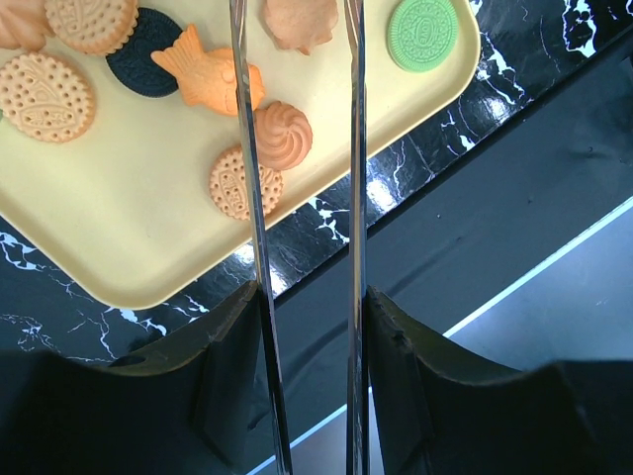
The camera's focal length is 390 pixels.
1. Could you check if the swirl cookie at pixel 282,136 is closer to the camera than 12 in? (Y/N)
Y
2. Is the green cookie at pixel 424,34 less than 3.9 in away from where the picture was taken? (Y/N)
N
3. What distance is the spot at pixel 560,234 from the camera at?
12.7 in
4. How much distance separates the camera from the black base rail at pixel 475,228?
12.1 in
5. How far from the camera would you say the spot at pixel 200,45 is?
8.2 in
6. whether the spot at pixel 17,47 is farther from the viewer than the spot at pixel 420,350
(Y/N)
Y
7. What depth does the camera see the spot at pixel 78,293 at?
10.7 in
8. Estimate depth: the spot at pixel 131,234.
10.2 in
